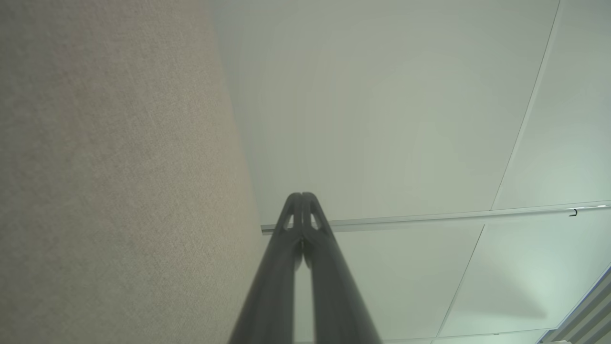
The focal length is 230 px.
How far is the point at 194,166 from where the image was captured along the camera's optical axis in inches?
10.65

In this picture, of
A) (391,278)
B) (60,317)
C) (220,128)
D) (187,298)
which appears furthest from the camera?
(391,278)

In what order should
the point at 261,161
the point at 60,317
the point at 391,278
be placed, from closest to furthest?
the point at 60,317 < the point at 261,161 < the point at 391,278

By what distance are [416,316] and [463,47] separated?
1262 mm

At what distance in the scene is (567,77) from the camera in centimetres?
64.5

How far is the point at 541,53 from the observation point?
625 millimetres

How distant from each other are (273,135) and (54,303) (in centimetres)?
73.3

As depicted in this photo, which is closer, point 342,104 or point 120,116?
point 120,116

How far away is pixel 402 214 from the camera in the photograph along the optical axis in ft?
3.114

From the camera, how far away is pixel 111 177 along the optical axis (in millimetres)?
163

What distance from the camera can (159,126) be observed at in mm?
214

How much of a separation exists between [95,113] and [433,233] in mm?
1116

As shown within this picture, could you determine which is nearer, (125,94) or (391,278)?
(125,94)

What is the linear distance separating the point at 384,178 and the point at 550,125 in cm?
54.0

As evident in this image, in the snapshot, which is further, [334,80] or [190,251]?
[334,80]

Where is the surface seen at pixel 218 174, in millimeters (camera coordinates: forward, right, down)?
(336, -128, -11)

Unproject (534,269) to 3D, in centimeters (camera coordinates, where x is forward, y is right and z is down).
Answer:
(102.0, 102.9, 39.7)

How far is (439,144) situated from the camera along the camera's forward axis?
2.582 ft

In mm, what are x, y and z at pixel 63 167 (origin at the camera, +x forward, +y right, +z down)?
(132, -145, -9)

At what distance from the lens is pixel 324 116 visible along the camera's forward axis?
77.4cm

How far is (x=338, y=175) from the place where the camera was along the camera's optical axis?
883 mm

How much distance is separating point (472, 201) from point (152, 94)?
3.429ft

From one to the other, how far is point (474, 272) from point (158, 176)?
1.314 meters
